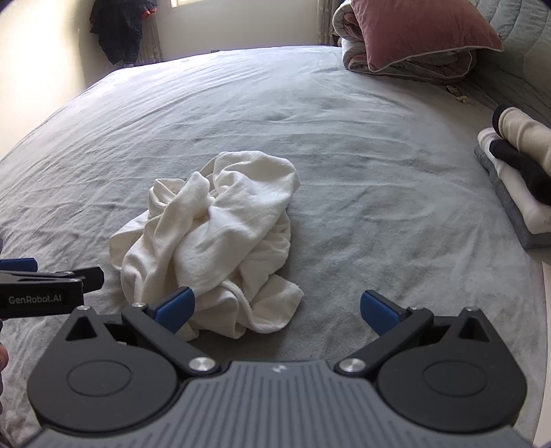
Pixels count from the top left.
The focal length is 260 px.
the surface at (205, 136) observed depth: 41 cm
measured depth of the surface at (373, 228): 25 cm
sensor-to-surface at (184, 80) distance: 74 cm
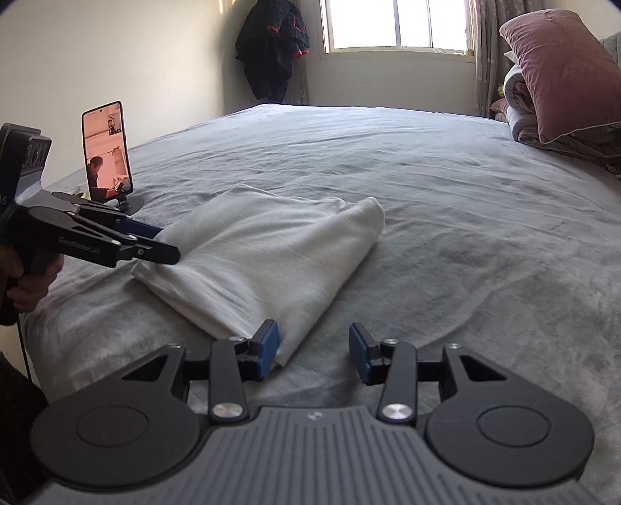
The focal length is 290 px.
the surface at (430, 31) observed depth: 178 cm
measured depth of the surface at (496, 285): 19 cm
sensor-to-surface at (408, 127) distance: 81 cm
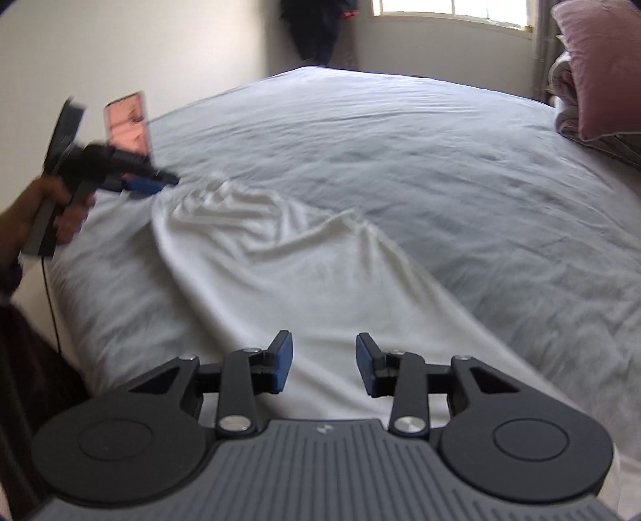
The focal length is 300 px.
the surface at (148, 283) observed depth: 27 cm
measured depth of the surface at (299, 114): 71 cm
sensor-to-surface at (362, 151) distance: 48 cm
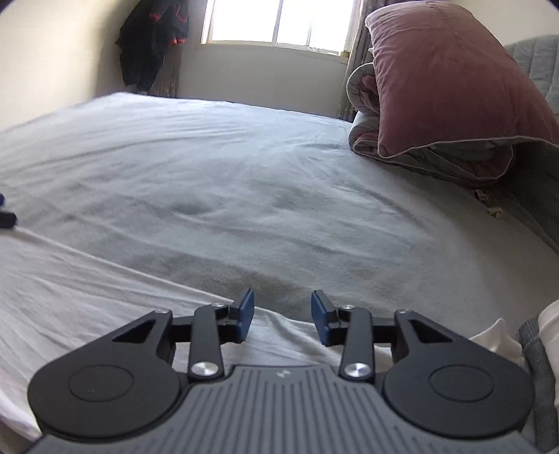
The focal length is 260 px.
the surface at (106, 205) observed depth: 26 cm
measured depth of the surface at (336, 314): 11 cm
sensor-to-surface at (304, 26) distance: 175 cm
